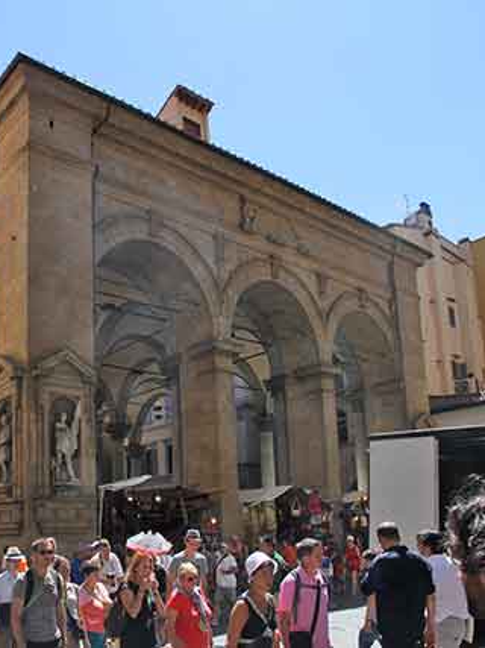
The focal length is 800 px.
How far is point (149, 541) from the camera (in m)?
7.025
